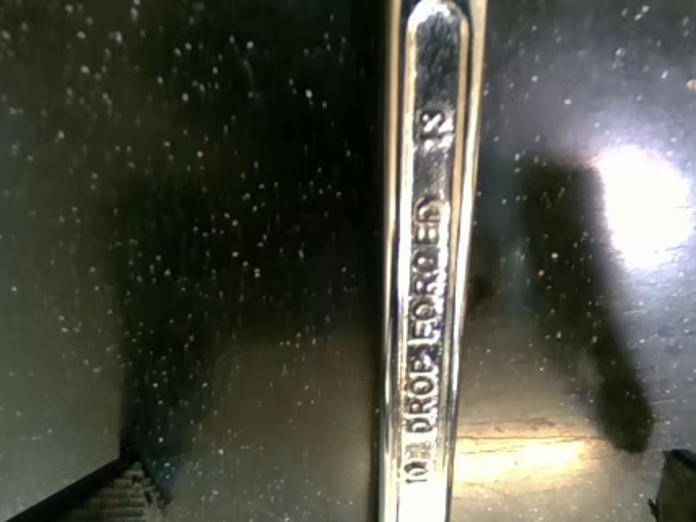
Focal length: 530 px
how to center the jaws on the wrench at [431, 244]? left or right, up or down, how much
Right by 6 millimetres and up by 45 millimetres.
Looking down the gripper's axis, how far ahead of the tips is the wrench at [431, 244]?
7 millimetres.
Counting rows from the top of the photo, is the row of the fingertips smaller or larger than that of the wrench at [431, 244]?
Larger.
